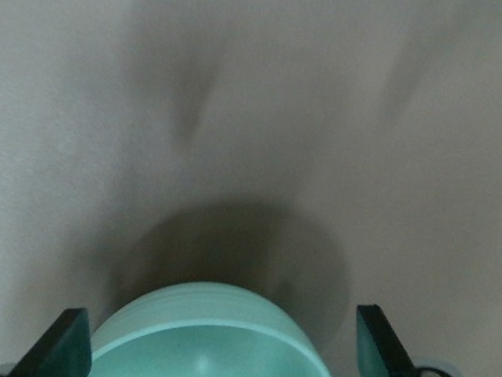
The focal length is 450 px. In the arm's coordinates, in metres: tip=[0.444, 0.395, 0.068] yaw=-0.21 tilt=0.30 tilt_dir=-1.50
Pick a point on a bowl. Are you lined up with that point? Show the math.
Bowl: at (212, 356)
Spot straight below the gripper: (220, 212)
Error right in the image ≈ -0.007 m
Error up in the image ≈ -0.076 m
Image right, in the arm's axes = (cos(yaw), sin(yaw)) = (cos(-0.21), sin(-0.21)) = (0.978, -0.208)
Image up, in the arm's axes = (-sin(yaw), cos(yaw)) = (0.208, 0.978)
Move = error right · image right + error up · image up = -0.007 · (0.978, -0.208) + (-0.076) · (0.208, 0.978) = (-0.023, -0.073) m
New position = tip + move = (0.444, 0.395) + (-0.023, -0.073) = (0.421, 0.322) m
Length of the move = √((-0.023)² + (-0.073)²) = 0.077 m
Lined up (within 0.02 m)? 0.077 ≥ 0.02, so no
